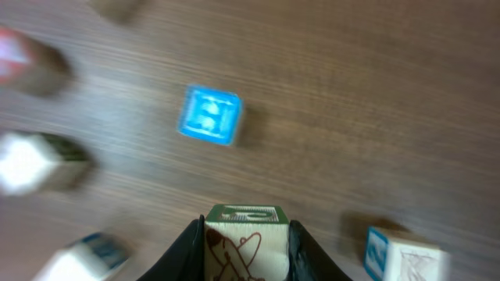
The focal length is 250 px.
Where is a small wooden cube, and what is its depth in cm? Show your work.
Location: (44, 161)
Edges: (44, 133), (44, 188)
Size in pixels = 188 − 133 = 55 px
Actual size ≈ 3.6 cm
Depth = focal length × actual size / size in pixels = 250 × 3.6 / 55 = 16.4 cm
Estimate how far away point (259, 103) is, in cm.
18.0
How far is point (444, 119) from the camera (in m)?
0.173
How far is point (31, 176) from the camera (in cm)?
15.6
